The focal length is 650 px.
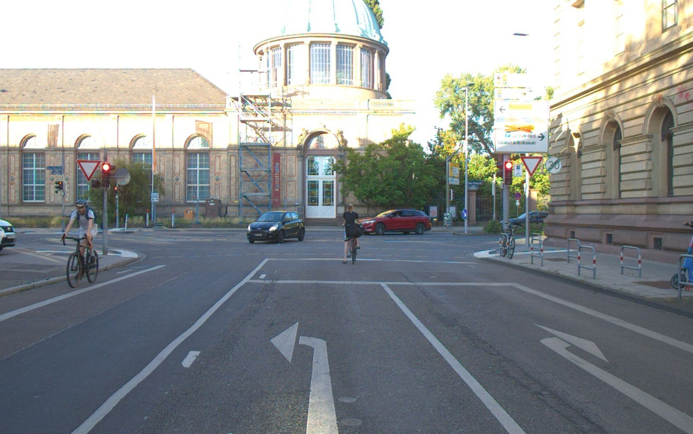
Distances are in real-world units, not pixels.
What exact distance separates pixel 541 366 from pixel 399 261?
1356 centimetres

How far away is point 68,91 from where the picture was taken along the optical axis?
6098 centimetres

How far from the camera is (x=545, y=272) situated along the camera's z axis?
658 inches

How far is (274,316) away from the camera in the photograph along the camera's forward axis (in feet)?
30.9

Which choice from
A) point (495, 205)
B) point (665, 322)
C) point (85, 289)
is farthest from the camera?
point (495, 205)

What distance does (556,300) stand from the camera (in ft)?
38.2

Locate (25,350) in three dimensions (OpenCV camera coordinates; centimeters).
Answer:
(-357, 142, 718)

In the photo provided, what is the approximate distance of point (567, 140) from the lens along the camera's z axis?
25.9 meters

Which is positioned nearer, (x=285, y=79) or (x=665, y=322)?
(x=665, y=322)

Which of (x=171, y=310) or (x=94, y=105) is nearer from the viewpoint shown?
(x=171, y=310)

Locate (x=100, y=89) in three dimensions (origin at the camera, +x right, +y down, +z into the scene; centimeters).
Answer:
(-2336, -1156, 6113)

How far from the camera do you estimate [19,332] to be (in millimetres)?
8335

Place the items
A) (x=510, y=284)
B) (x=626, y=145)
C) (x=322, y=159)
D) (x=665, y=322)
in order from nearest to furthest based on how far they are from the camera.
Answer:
(x=665, y=322)
(x=510, y=284)
(x=626, y=145)
(x=322, y=159)

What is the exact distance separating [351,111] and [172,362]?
5113 centimetres

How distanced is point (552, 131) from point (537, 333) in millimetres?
20773

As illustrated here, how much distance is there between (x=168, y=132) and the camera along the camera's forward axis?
188ft

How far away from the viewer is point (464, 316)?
971 cm

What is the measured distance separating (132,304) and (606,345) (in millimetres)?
7392

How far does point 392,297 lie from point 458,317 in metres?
2.38

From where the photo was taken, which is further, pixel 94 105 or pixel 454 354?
pixel 94 105

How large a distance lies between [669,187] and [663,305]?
9.81 meters

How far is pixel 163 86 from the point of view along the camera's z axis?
61.7 metres

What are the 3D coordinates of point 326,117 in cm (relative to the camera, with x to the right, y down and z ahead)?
(-172, -834, 5688)
